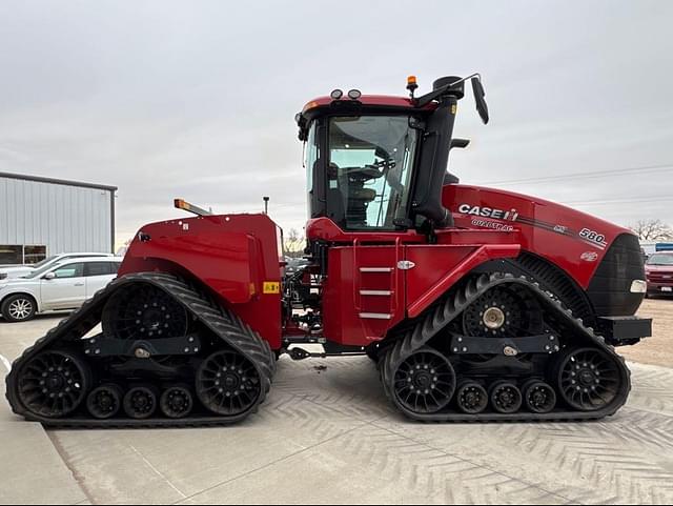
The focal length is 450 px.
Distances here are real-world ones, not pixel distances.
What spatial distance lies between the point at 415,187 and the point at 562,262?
1602 mm

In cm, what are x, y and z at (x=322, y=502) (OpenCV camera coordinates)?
(-8, 142, 255)

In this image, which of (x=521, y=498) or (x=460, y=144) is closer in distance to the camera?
(x=521, y=498)

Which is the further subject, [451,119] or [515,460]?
[451,119]

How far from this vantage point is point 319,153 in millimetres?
4355

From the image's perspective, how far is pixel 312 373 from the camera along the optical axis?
5316mm

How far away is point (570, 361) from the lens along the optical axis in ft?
12.7

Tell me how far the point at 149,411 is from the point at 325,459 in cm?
157

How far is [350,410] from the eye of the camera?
13.3 ft

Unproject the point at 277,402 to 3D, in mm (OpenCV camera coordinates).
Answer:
(-565, 1420, 4250)

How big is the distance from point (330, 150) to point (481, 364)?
2.40 meters

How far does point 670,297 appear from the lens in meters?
15.4

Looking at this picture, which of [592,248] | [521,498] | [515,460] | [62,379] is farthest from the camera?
[592,248]

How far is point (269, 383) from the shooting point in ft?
12.1

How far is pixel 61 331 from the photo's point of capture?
3699 millimetres

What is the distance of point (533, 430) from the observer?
361 cm

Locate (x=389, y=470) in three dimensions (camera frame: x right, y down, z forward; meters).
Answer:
(0.35, 1.42, 2.92)

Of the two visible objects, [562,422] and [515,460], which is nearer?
[515,460]

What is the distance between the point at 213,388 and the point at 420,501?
1899mm

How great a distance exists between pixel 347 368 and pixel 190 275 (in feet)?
8.19

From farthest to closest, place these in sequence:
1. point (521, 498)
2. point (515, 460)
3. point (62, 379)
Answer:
point (62, 379) > point (515, 460) > point (521, 498)

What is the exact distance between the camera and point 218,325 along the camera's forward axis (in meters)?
3.66

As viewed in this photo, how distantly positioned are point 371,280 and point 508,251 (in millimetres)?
1218
